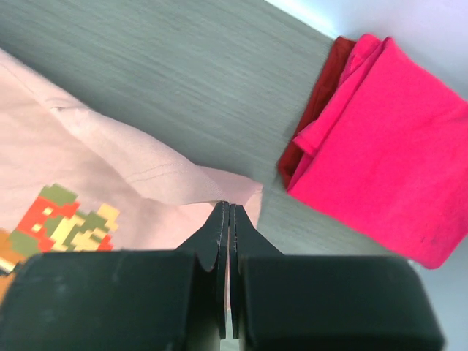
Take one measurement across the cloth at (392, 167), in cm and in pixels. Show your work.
Actual size ≈ 20.4 cm
Edges: (353, 228), (445, 86)
Apparent size = √((445 − 353)² + (228 − 86)²) = 169 px
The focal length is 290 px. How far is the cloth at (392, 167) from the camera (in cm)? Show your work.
Distance from the camera = focal length × actual size ÷ apparent size = 290 × 20.4 ÷ 169 = 35.0 cm
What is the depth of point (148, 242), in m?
0.329
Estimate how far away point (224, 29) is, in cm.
36.4
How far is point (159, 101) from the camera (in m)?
0.342
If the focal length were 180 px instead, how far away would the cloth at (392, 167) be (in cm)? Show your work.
Distance from the camera = focal length × actual size ÷ apparent size = 180 × 20.4 ÷ 169 = 21.7 cm
